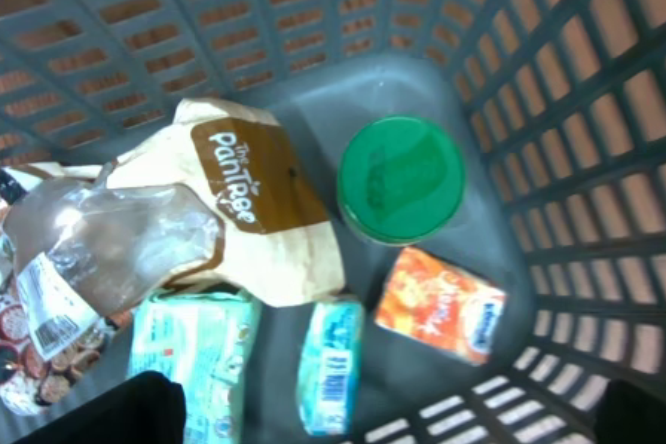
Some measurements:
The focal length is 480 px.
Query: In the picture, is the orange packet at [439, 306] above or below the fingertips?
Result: The orange packet at [439, 306] appears above the fingertips in the picture.
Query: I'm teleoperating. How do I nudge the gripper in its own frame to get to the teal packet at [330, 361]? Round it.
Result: It's 0.03 metres left, 0.11 metres down and 0.14 metres forward.
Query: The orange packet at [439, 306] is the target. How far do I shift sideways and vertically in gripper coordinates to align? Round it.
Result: Go 0.03 metres right and 0.10 metres down.
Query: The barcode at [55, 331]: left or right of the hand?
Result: The answer is left.
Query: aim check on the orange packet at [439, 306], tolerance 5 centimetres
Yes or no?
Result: No.
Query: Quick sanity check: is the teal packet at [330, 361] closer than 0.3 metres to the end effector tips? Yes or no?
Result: Yes.
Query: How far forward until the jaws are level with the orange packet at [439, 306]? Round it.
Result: Estimated 0.17 metres.
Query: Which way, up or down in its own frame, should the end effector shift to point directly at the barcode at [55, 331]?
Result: To aim directly at the barcode at [55, 331], the end effector must shift, in its own frame, down.
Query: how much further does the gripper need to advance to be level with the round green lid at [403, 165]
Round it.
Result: 0.17 metres more.
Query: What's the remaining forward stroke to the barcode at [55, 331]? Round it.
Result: Roughly 0.14 metres ahead of the tips.
